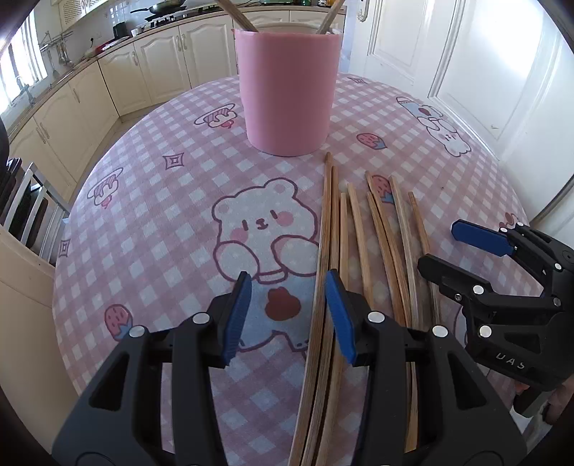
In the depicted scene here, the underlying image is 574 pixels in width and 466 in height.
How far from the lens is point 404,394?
0.130 ft

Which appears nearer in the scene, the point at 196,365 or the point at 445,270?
the point at 196,365

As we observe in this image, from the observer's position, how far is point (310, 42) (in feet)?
0.343

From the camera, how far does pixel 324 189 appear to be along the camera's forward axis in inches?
6.60

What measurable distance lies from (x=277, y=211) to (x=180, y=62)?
1828 millimetres

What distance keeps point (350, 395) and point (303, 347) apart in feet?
0.140

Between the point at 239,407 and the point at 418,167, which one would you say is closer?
the point at 239,407

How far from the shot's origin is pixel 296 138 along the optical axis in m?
0.176

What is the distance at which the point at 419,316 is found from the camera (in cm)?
11.5

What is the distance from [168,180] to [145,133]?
0.112m

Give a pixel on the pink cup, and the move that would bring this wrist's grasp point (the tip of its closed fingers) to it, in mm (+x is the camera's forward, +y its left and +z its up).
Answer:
(287, 93), offset (8, 1, 124)

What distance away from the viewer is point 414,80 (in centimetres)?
42.6

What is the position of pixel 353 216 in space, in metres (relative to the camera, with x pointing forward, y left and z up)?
(0.155, -0.046, 0.003)

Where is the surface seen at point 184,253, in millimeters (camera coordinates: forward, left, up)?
(140, 72, -23)

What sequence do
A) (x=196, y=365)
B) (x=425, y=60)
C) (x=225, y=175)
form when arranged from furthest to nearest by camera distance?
(x=425, y=60) > (x=225, y=175) > (x=196, y=365)

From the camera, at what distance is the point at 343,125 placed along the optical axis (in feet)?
0.724

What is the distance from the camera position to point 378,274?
134 millimetres

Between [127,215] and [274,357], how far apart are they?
0.161 meters
